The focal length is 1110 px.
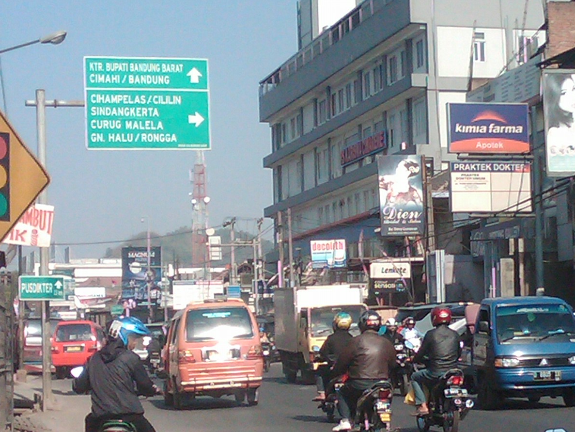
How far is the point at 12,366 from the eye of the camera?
18951 millimetres

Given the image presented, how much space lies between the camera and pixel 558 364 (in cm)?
1894

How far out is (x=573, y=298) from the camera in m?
40.2

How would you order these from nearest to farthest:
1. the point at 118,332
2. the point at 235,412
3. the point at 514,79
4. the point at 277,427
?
the point at 118,332 → the point at 277,427 → the point at 235,412 → the point at 514,79

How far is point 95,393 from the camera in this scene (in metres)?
10.1

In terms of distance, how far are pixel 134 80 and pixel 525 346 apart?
855 centimetres

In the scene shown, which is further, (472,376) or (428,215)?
(428,215)

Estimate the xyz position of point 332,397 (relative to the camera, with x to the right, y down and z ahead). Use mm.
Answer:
(690, 2780, 16961)

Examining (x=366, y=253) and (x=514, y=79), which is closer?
(x=514, y=79)

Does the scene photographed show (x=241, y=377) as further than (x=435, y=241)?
No

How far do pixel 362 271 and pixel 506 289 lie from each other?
59.5ft

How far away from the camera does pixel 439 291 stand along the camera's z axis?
43.4 m

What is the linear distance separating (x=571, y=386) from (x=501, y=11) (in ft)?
149

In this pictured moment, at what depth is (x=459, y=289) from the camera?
50251 millimetres

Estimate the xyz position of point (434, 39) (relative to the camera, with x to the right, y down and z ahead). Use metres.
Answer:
(8.00, -9.61, 59.97)

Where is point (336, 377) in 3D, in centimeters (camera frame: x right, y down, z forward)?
(62, 205, 1406)

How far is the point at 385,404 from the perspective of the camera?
13.3 meters

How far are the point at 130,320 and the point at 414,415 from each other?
7423 mm

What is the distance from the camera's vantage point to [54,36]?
17.0 m

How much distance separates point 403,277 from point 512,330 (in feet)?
94.3

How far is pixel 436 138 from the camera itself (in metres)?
59.3

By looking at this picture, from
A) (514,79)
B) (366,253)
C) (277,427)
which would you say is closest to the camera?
(277,427)

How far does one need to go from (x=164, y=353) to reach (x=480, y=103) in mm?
20686
